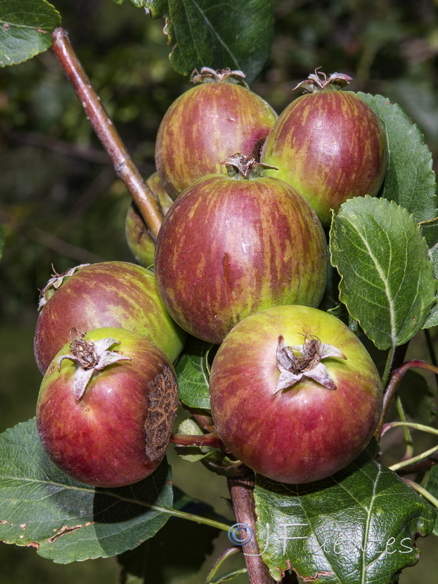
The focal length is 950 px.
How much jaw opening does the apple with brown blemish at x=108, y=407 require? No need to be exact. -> 4 centimeters
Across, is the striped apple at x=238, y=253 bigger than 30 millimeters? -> yep
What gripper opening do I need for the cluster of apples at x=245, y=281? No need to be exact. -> 11 centimeters
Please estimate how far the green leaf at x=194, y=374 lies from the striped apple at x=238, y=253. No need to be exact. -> 6 centimeters
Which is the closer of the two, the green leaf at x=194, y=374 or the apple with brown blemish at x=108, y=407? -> the apple with brown blemish
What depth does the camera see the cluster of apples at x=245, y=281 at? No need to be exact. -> 27 centimeters
